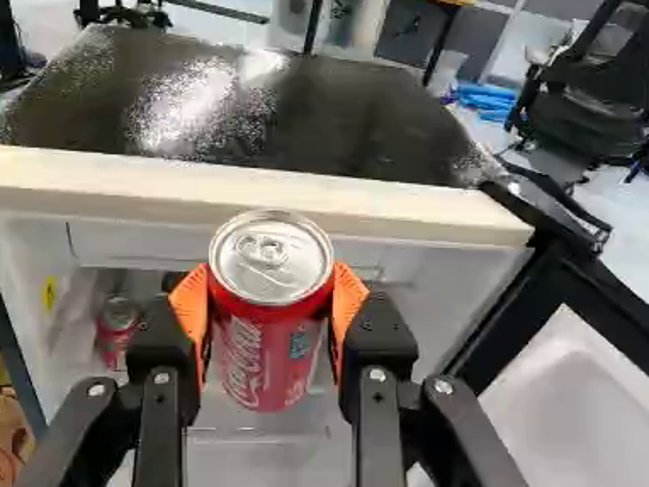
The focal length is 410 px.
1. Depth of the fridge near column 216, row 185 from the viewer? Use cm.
Estimated at 28.5 centimeters.
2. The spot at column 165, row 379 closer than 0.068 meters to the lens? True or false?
false
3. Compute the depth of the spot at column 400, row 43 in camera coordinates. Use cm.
Maybe 304.2 centimeters.
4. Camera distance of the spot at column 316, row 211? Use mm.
I'd say 292 millimeters.
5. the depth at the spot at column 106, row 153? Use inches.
It's about 11.2 inches away.
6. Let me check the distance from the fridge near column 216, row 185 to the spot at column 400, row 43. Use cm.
318.5 centimeters
